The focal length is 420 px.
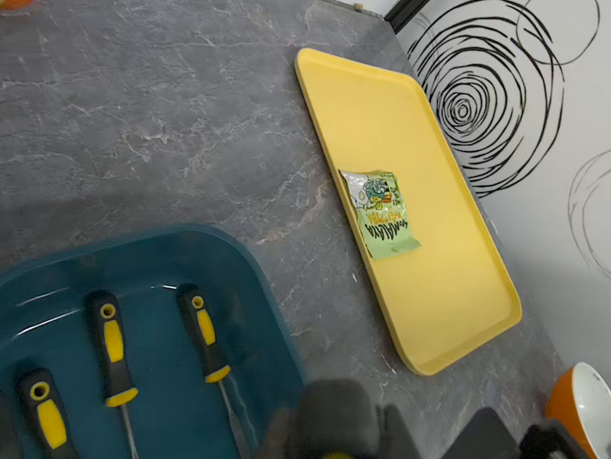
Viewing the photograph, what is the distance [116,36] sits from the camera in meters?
0.371

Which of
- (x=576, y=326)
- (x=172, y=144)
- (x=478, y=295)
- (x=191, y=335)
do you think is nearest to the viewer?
(x=191, y=335)

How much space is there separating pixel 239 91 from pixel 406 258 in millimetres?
255

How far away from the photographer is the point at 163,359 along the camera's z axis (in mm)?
292

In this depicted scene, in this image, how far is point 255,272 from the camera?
28.2 centimetres

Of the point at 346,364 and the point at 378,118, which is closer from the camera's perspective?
the point at 346,364

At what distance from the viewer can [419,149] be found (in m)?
0.594

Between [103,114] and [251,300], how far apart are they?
18.5 cm

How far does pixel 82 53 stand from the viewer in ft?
1.132

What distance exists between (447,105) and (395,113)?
206mm

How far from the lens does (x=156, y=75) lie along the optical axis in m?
0.379

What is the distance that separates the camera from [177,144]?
36.7 centimetres

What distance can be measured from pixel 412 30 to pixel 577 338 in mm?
578

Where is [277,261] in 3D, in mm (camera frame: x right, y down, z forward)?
(-23, 25, 382)

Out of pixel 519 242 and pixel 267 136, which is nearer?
pixel 267 136

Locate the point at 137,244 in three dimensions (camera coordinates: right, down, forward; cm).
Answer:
(-9.6, 0.7, 25.1)

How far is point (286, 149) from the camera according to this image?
0.445 m

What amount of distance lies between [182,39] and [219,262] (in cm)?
24.5

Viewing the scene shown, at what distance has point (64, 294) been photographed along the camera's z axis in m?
0.257

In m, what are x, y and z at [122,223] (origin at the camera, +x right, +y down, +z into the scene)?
(-0.131, -0.006, 0.314)

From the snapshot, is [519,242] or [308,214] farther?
[519,242]

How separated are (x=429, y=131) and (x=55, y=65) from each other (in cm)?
49.2

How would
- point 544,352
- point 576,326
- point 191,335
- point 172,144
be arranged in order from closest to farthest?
point 191,335
point 172,144
point 544,352
point 576,326
